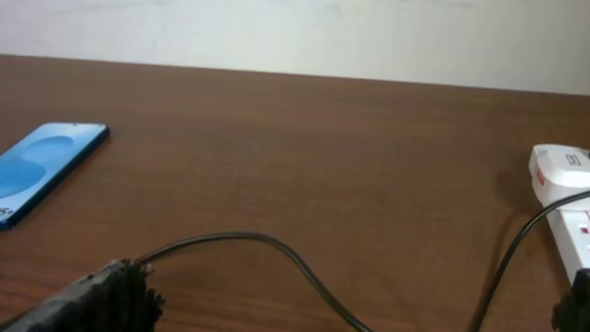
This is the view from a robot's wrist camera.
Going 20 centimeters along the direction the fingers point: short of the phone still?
Yes
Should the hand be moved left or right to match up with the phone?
Left
